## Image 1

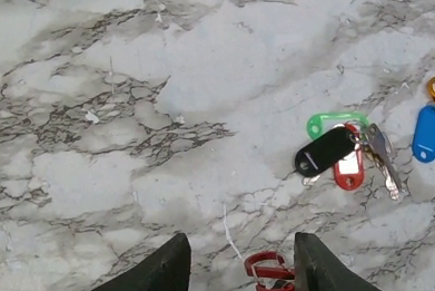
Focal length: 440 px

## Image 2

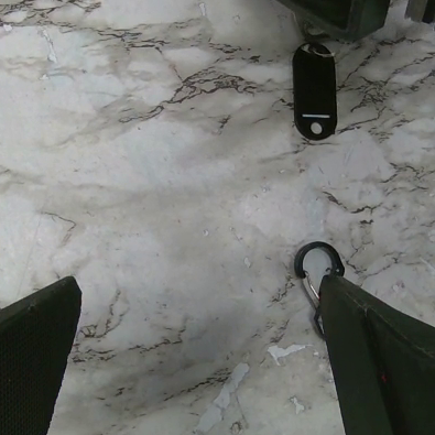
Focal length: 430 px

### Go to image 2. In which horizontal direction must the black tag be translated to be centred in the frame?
left

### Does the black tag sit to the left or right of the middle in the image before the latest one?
right

